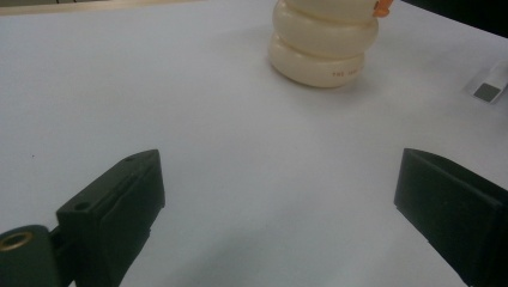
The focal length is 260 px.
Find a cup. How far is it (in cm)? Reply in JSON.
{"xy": [324, 42], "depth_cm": 22.4}
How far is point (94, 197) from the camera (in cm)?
6.1
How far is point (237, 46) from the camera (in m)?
0.306
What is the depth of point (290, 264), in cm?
13.9
